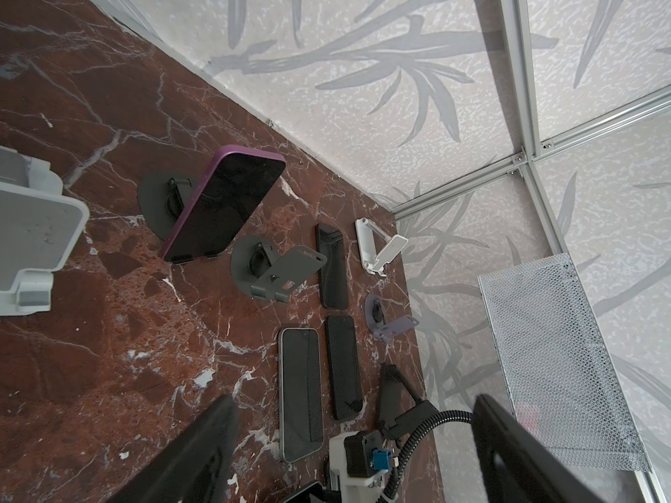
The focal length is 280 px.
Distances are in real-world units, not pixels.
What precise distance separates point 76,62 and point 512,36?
533 mm

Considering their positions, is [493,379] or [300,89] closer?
[300,89]

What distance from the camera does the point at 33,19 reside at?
0.28 m

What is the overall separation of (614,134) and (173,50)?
86.8cm

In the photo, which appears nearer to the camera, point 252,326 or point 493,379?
point 252,326

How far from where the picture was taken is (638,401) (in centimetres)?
49.9

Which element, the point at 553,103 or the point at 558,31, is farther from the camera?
the point at 553,103

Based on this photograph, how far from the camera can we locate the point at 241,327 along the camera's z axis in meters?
0.35

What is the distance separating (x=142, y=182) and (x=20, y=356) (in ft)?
0.55

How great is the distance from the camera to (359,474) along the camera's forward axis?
26.2cm

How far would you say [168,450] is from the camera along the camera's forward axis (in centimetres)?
7.2

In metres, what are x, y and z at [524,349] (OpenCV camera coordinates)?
(0.400, 0.193, 0.569)

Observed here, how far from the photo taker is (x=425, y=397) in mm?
689

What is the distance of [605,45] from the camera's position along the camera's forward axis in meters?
0.45

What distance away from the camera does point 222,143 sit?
1.335 ft

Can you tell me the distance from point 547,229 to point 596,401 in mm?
334

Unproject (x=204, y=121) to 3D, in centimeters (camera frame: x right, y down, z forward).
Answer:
(-17.5, -16.4, 39.3)
